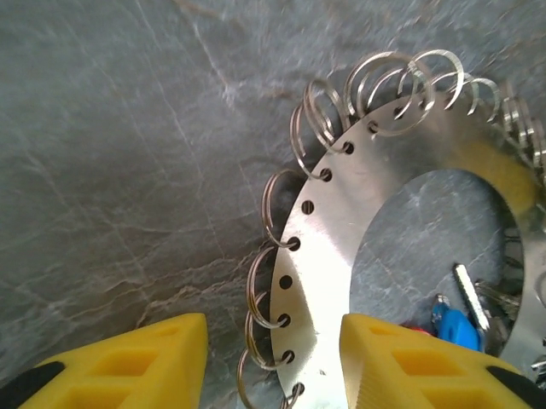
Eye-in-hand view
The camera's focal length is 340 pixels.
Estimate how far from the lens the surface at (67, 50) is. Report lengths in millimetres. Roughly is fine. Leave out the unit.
78
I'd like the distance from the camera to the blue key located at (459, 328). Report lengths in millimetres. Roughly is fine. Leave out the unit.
129
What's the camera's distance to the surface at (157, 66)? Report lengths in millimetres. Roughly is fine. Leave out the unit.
86
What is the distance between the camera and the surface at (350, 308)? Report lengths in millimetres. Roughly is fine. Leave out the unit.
116
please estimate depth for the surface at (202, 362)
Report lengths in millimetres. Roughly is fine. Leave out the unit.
89
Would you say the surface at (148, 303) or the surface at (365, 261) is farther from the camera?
surface at (365, 261)
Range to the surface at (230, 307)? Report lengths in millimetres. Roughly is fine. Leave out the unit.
99
